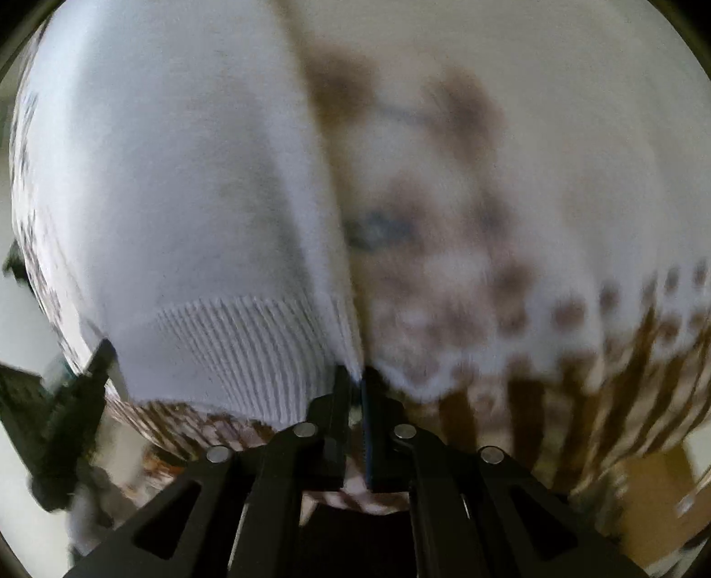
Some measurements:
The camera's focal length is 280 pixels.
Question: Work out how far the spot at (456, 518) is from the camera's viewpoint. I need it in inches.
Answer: about 1.6 inches

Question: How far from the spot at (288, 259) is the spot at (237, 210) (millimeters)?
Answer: about 29 millimeters

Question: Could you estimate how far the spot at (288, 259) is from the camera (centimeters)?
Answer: about 9.9 centimeters

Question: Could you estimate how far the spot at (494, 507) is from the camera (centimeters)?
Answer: about 4.4 centimeters

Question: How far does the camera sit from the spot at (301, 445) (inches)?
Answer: about 2.6 inches

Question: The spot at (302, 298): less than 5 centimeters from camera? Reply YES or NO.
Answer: NO

